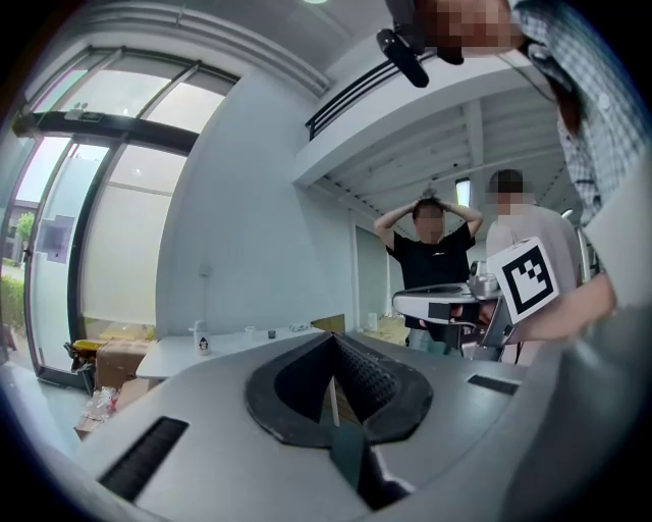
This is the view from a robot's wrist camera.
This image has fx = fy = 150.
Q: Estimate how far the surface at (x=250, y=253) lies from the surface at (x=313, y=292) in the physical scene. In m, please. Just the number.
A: 0.82
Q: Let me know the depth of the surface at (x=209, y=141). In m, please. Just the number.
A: 1.05
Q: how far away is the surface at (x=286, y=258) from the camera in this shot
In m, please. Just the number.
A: 1.57
